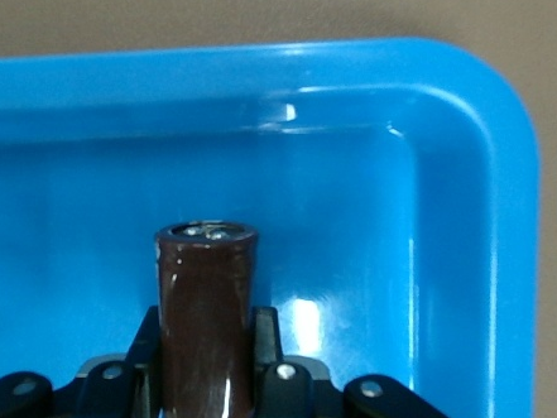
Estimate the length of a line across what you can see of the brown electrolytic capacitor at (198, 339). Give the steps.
Actual span ≈ 2.4 cm
Edges: (162, 339), (250, 339)
Span in pixels = 250 − 162 = 88 px
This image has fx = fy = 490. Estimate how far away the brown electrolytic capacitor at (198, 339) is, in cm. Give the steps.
Depth = focal length × actual span ÷ span in pixels = 490 × 2.4 ÷ 88 = 13.4 cm
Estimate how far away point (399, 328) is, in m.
0.167
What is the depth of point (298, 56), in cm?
12.8
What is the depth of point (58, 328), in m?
0.167
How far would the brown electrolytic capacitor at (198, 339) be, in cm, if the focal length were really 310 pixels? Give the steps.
Depth = focal length × actual span ÷ span in pixels = 310 × 2.4 ÷ 88 = 8.5 cm
